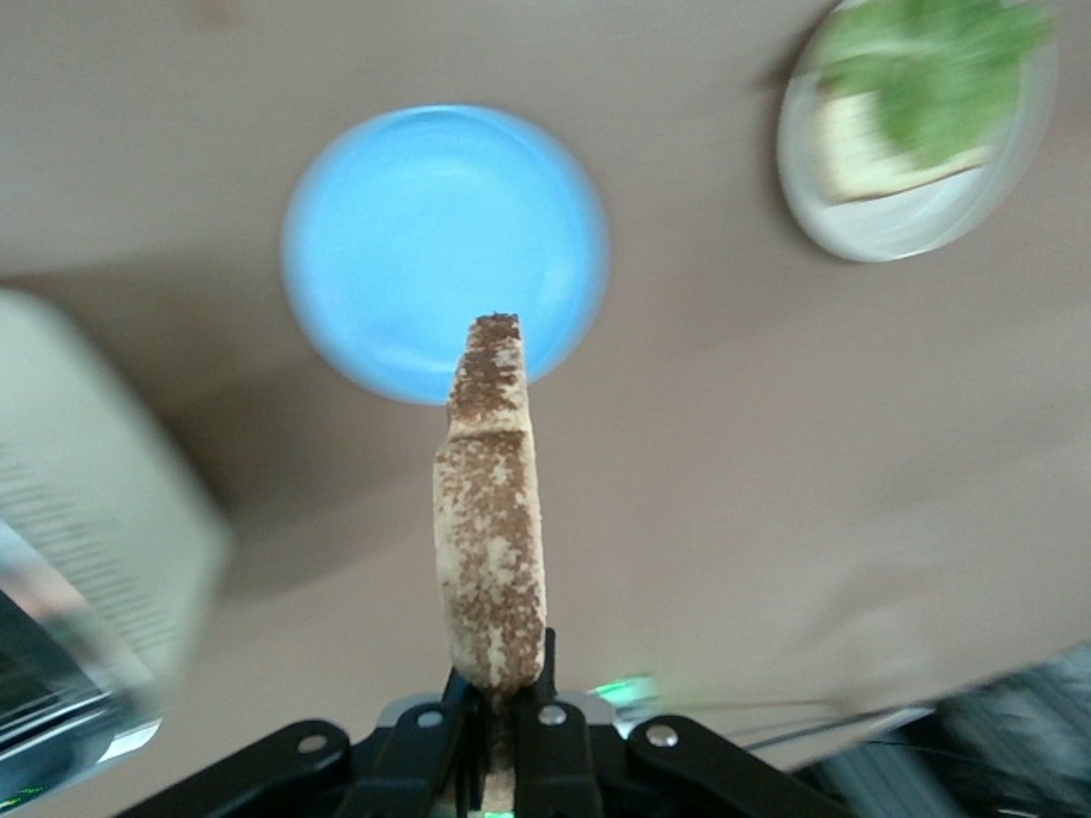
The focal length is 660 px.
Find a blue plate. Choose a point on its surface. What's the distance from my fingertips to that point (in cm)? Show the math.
Where the fingertips would meet: at (509, 665), depth ≈ 16.4 cm
Blue plate: at (440, 217), depth ≈ 44.5 cm
Forward = object depth - fingertip depth = 44.5 - 16.4 = 28.1 cm
Right of the fingertips ≈ -6.4 cm
Down from the fingertips ≈ -19.6 cm
Total distance = √(forward² + right² + down²) = √(28.1² + (-6.4)² + (-19.6)²) = 34.9 cm
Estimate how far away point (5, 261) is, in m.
0.408
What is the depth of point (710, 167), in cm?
47.8
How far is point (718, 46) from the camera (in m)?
0.445
